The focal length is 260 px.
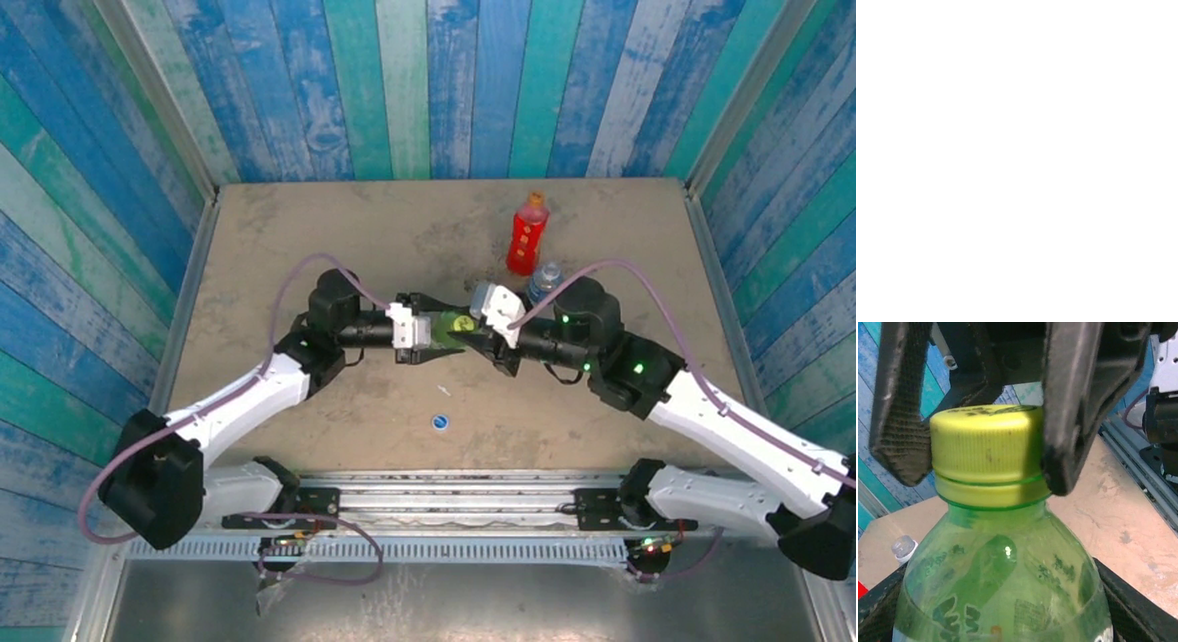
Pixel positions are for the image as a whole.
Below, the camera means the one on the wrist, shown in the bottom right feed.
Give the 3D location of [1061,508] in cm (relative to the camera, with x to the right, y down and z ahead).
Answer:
(7.9, 5.0, 48.9)

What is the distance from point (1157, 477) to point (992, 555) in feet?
1.487

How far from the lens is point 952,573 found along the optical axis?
65mm

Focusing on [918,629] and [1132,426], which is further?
[1132,426]

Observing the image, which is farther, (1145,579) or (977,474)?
(1145,579)

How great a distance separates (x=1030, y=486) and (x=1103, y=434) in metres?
0.630

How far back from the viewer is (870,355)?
58.2 centimetres

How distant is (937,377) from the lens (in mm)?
616

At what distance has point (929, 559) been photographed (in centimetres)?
7.1

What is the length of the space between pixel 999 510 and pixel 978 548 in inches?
0.46

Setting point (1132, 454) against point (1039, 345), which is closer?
point (1039, 345)

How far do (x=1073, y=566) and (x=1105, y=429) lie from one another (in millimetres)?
647

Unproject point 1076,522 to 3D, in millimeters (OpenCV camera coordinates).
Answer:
(99, 69, 447)

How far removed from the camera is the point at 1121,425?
63.8 cm

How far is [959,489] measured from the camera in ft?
0.199

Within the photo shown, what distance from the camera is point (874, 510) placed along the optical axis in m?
0.804

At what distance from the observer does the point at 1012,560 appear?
0.063m
